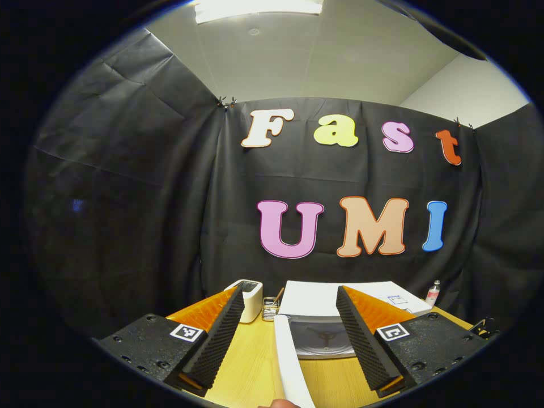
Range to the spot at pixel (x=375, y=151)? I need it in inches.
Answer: 30 in
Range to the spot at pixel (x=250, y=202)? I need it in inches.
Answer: 35 in
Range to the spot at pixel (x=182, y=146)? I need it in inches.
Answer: 29 in
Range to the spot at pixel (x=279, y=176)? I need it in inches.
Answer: 34 in
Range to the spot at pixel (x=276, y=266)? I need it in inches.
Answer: 32 in
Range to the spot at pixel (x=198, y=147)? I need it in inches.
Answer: 33 in
